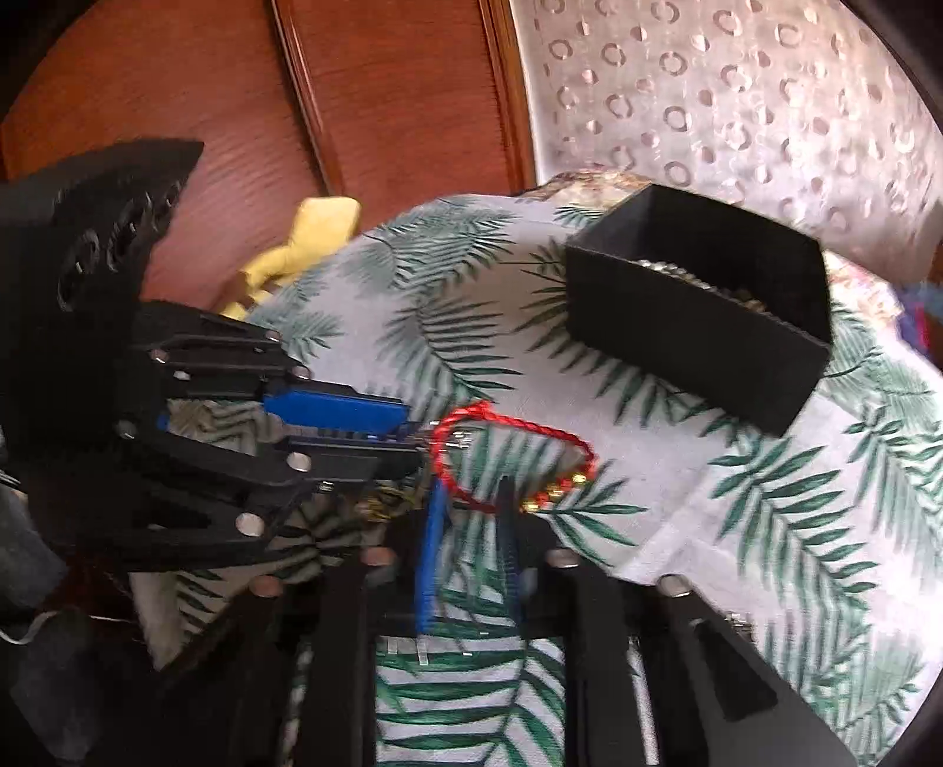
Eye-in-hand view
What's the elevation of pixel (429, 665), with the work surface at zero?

0.000m.

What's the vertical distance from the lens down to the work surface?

0.128m.

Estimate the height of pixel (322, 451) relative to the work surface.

0.043m.

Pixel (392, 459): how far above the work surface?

0.024m.

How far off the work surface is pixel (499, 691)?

0.000m.

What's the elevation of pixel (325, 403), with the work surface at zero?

0.039m.

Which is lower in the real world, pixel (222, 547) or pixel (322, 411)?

Pixel (322, 411).

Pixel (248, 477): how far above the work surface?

0.060m.

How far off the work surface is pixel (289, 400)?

0.047m.

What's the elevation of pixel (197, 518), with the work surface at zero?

0.066m.

